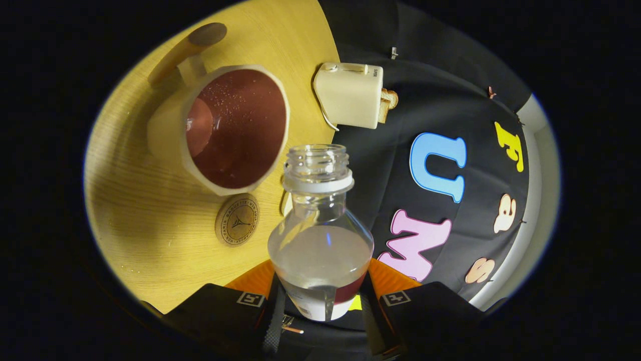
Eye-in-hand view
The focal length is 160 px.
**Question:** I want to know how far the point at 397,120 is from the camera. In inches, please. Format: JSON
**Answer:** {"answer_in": 23.8}

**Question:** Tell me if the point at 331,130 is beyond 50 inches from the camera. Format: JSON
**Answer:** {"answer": false}

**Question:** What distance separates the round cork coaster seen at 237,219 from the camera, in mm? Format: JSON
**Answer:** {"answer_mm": 206}

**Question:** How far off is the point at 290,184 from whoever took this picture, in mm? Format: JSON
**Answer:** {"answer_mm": 78}

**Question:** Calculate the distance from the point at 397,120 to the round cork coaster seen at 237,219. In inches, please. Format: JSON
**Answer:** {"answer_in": 27.8}

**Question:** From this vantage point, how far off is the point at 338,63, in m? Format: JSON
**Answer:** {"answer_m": 0.268}

